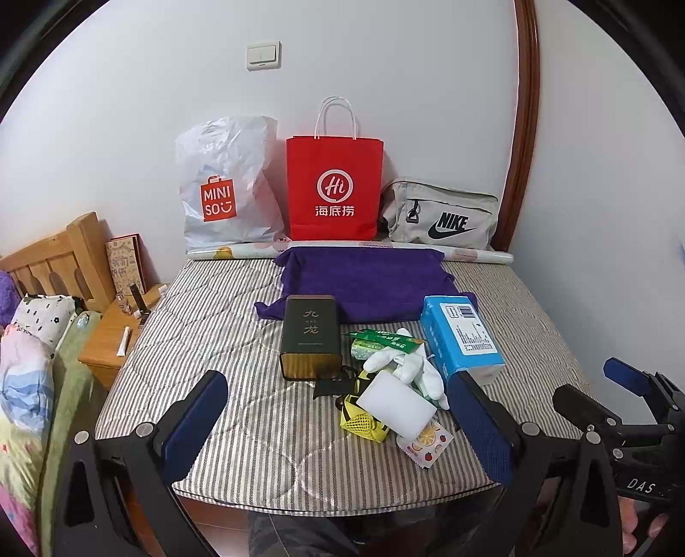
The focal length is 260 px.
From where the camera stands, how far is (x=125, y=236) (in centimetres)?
68.6

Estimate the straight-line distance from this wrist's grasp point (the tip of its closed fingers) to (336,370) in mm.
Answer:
226

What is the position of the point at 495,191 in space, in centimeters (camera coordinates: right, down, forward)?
(54.1, -36.4, 74.0)

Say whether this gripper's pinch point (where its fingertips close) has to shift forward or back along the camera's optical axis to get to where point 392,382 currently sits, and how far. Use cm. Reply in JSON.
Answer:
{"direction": "forward", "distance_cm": 14.5}

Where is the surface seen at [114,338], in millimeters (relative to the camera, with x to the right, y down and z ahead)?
(-671, 124, 571)

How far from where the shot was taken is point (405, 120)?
59.5cm

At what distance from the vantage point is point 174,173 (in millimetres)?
608

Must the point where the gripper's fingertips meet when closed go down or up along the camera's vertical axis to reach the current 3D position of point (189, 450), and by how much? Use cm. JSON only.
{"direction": "down", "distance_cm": 1.7}

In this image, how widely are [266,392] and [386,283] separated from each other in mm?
333

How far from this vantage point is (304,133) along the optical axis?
1.978ft

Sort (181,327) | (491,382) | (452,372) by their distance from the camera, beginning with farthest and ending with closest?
1. (181,327)
2. (491,382)
3. (452,372)

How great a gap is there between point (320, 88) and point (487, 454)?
0.757m

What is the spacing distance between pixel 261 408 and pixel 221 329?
178 mm

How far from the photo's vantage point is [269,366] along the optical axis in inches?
14.81

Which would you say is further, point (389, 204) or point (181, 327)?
point (389, 204)

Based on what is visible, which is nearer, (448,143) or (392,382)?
(392,382)

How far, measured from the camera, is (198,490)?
8.49 inches

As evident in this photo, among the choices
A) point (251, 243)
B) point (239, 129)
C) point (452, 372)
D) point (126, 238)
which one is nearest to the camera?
point (452, 372)

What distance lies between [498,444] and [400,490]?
25.2 centimetres

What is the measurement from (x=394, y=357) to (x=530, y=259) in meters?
0.704

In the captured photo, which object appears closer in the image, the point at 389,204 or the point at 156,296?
the point at 389,204

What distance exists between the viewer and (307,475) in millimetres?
253

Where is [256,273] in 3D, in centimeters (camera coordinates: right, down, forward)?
(-18.4, -5.4, 57.0)

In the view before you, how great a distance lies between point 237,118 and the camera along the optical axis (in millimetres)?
464

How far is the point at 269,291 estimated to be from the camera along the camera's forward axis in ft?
1.710

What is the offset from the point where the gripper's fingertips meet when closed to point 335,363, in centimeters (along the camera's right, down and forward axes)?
(-0.4, 5.2, 20.8)

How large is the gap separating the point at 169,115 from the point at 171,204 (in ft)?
0.933
